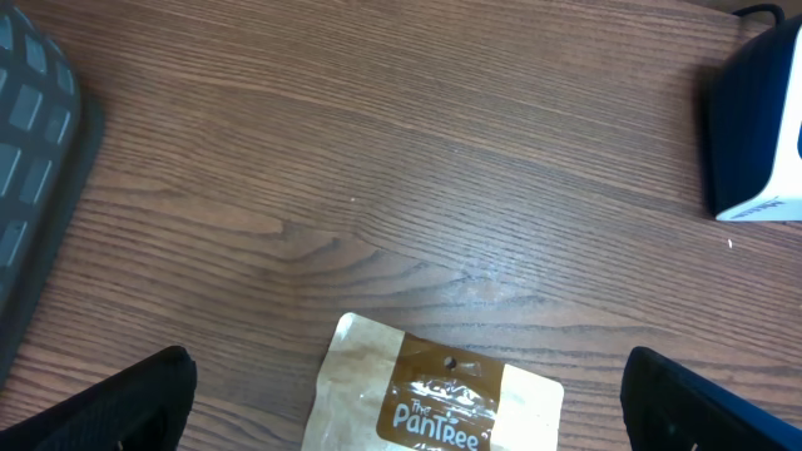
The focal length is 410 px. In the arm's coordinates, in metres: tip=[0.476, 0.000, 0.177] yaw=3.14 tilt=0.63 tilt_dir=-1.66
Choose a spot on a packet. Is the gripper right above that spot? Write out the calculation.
Packet: at (414, 395)
Spot straight below the gripper: (383, 321)
Gap right in the picture ~ 0.019 m
Gap up in the picture ~ -0.043 m
Picture right, in the arm's axes = (cos(yaw), sin(yaw)) = (cos(3.14), sin(3.14)) = (-1.000, 0.002)
Picture up, in the arm's axes = (-sin(yaw), cos(yaw)) = (-0.002, -1.000)
Move = gap right * picture right + gap up * picture up = 0.019 * (-1.000, 0.002) + (-0.043) * (-0.002, -1.000) = (-0.019, 0.043) m
Target = tip + move = (0.476, 0.000) + (-0.019, 0.043) = (0.457, 0.043) m
Distance to move = sqrt((-0.019)**2 + 0.043**2) = 0.047 m
Lined up (within 0.02 m)? 0.047 >= 0.02, so no
